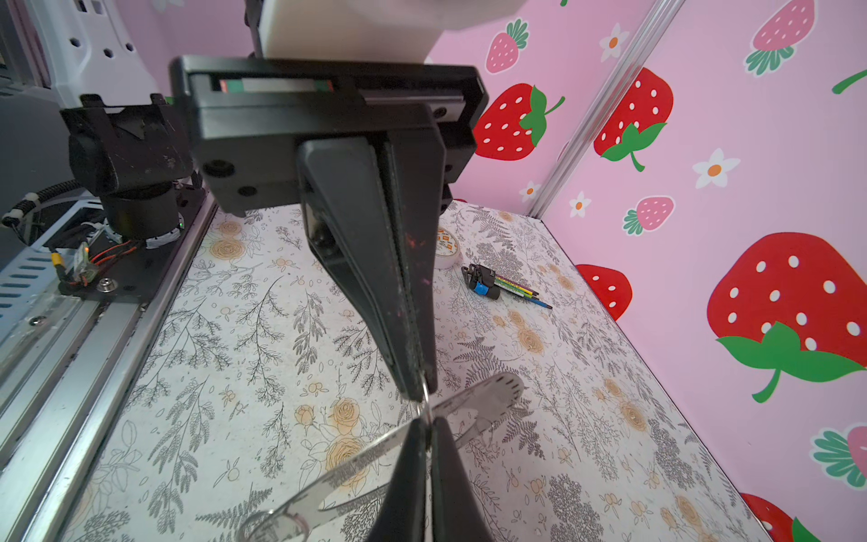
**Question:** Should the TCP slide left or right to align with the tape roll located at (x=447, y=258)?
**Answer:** right

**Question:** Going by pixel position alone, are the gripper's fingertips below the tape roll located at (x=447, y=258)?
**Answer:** yes

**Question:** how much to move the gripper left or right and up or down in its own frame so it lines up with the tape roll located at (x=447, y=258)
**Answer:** right: 3.7 cm and down: 14.0 cm

